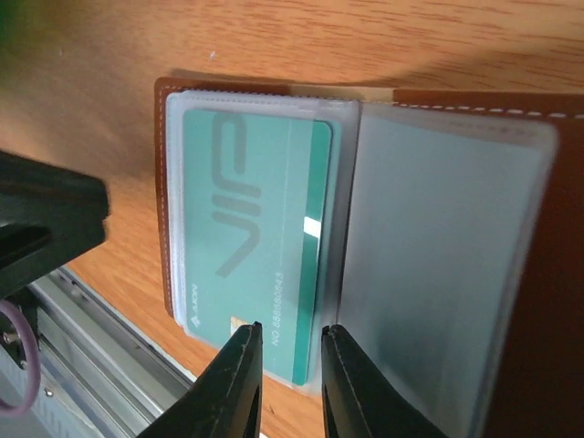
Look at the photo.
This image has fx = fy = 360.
<question>Is the brown card holder at x=536, y=397 most distant from the right or left edge of the photo?</question>
<answer>left</answer>
<question>With sorted(objs, key=lambda o: -o.x), would the brown card holder at x=536, y=397 appear before or after a detection at the image's centre column?</question>
<answer>before</answer>
